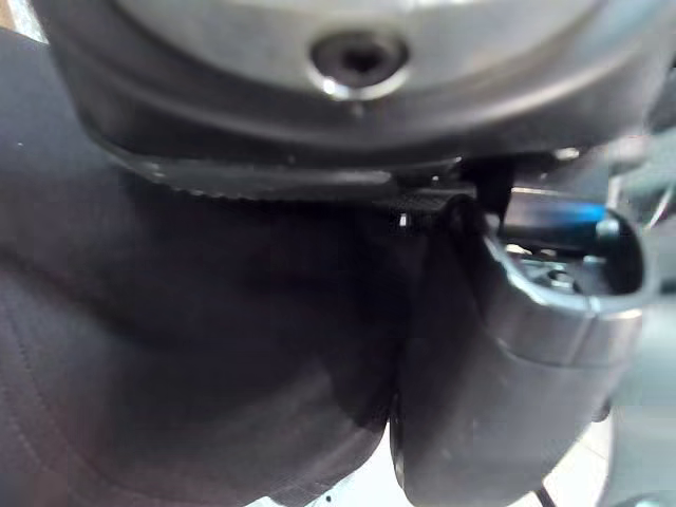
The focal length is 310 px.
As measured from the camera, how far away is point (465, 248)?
5.8 cm

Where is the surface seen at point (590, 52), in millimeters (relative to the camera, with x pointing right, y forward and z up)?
(30, 39, 27)

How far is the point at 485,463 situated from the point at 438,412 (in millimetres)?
15

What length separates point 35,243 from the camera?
0.081 m

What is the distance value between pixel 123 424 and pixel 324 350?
0.179 ft

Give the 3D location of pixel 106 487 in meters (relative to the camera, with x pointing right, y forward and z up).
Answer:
(-0.063, 0.080, -0.056)

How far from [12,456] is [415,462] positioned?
9.7 centimetres

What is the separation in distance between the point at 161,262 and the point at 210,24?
6.3 cm

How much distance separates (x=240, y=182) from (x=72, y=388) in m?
0.068

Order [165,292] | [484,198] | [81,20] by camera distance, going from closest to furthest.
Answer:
[81,20] → [484,198] → [165,292]

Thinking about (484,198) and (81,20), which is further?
(484,198)

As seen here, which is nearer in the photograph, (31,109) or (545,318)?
(545,318)

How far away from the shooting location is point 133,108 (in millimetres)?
47

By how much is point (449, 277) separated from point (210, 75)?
51mm

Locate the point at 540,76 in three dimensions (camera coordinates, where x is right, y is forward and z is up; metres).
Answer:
(0.025, 0.041, 0.025)

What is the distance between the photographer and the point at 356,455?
0.097m

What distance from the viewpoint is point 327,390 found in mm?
89

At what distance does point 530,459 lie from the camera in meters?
0.064

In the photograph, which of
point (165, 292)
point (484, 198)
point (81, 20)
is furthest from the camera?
point (165, 292)

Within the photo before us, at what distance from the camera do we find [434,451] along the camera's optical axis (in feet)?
0.230

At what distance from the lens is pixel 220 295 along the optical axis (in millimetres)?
85

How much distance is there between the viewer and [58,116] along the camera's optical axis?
0.095 m
